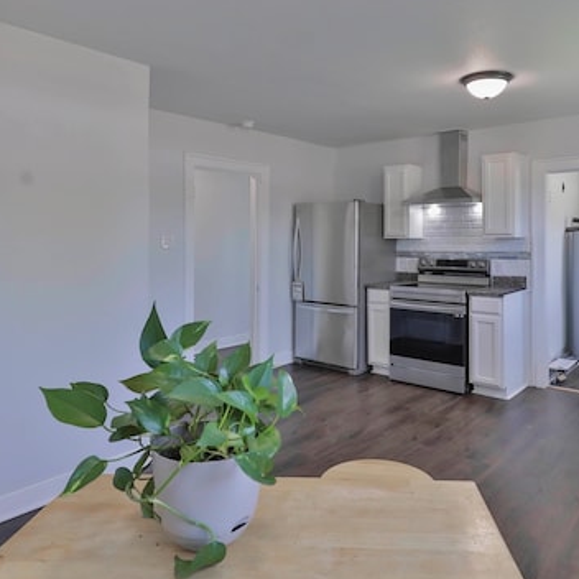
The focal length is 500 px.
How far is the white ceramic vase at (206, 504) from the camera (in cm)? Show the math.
Edges: (155, 488), (261, 488)
True size ≈ 16.9 cm
Size in the image = 261 - 155 = 106 px
Distance = focal length * true size / size in the image = 500 * 16.9 / 106 = 79.7 cm
